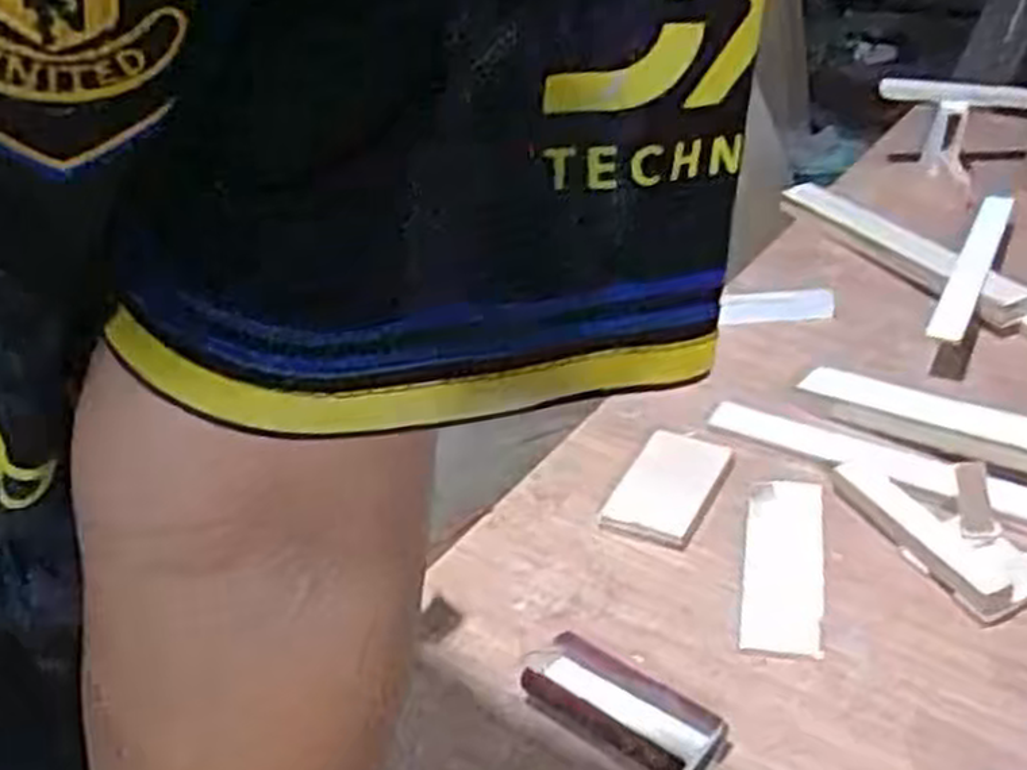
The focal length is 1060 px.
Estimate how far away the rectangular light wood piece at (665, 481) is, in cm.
67.2
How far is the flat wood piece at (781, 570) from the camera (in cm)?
61.8
